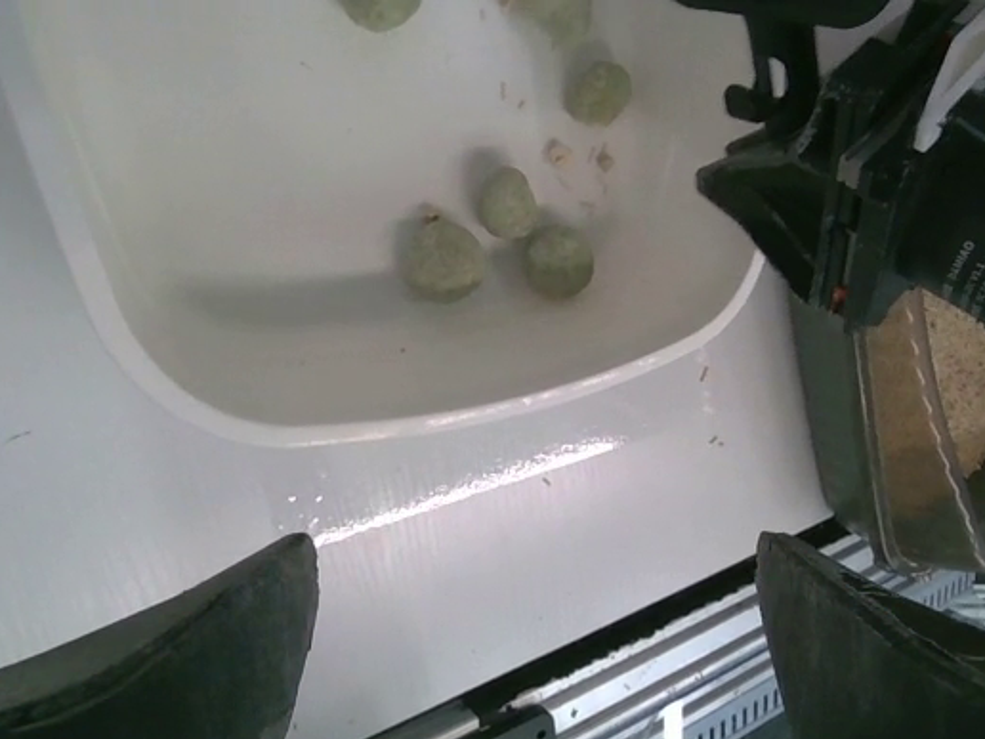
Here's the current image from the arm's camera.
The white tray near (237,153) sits 221 millimeters from the gripper's fingertips.
